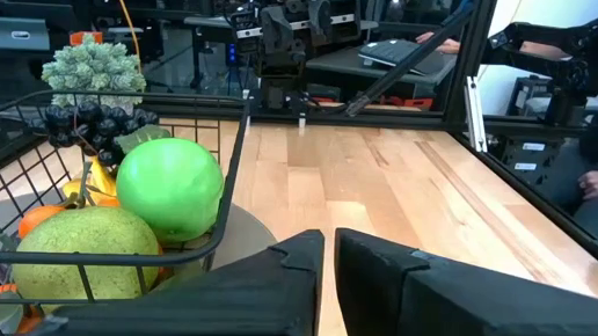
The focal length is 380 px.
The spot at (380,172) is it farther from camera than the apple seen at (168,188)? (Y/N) Y
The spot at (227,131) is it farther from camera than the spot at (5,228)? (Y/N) Y
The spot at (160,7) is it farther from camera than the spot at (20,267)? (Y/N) Y
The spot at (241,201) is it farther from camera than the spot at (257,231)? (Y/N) Y
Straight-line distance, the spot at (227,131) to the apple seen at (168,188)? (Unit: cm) Approximately 43.2 centimeters
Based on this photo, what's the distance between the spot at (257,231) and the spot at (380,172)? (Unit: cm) Approximately 26.3 centimeters
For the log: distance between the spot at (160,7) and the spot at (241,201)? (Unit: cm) Approximately 188.8 centimeters
